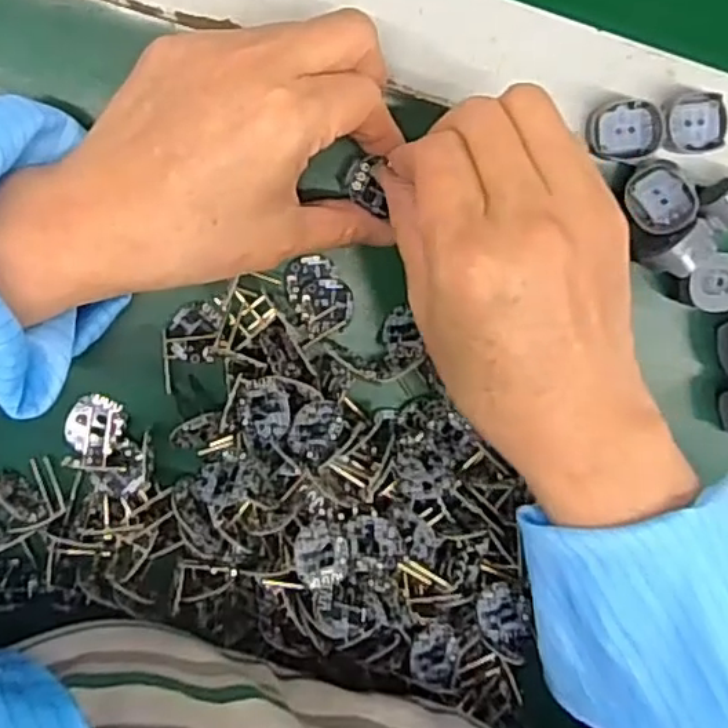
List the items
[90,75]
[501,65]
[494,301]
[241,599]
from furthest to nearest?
[241,599]
[501,65]
[90,75]
[494,301]

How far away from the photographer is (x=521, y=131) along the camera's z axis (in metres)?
0.260

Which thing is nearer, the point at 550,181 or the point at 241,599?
the point at 550,181

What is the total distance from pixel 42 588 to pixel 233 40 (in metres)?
0.235

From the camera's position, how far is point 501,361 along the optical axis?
0.843 feet

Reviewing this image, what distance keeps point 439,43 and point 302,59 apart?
82 mm

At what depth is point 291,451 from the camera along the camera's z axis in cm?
31.9

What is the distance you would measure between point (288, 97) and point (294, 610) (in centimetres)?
20.8

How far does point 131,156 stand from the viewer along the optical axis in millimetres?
245

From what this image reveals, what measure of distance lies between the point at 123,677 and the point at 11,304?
132mm

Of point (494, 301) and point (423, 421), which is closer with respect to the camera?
point (494, 301)

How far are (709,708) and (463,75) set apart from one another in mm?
242

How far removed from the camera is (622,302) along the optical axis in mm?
272

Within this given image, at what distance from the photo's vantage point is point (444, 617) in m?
0.352

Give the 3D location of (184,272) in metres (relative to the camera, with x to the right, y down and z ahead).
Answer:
(-0.060, -0.031, 0.256)

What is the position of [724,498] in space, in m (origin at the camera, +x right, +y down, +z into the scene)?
(0.127, 0.045, 0.300)

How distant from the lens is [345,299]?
1.077ft

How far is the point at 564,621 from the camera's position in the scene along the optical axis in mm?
308

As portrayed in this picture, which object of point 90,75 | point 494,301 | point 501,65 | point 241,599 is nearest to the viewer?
point 494,301

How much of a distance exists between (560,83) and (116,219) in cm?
19.5

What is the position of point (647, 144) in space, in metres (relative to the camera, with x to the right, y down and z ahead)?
(0.117, -0.092, 0.327)

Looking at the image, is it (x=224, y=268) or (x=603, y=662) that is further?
(x=603, y=662)

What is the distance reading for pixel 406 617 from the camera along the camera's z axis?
330mm
